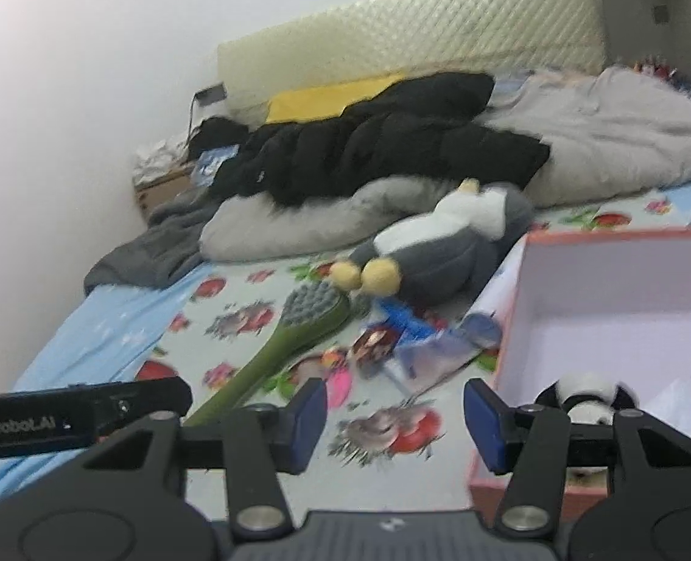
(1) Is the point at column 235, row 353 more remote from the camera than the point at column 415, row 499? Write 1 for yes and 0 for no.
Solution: 1
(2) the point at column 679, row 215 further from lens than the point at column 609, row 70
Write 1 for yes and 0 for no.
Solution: 0
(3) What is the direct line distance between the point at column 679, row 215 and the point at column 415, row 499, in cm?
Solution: ~65.3cm
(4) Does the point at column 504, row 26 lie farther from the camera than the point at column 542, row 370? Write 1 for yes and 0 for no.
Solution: 1
